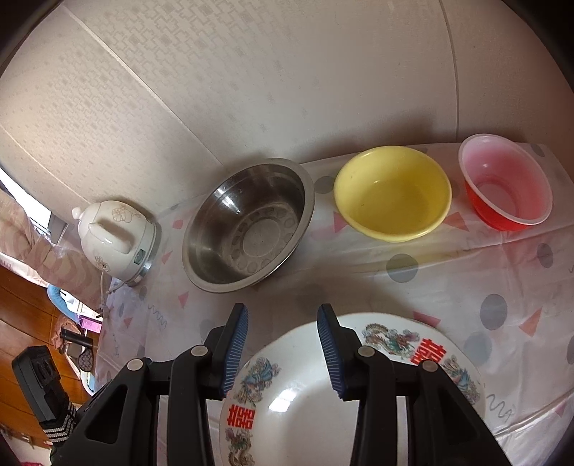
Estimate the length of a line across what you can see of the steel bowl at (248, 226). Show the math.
Actual size ~ 17.0 cm
Edges: (192, 282), (304, 170)
Size in the image = sqrt((304 - 192)**2 + (282 - 170)**2) = 158 px
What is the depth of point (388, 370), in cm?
6.3
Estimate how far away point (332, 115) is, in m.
0.252
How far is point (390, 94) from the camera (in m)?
0.207
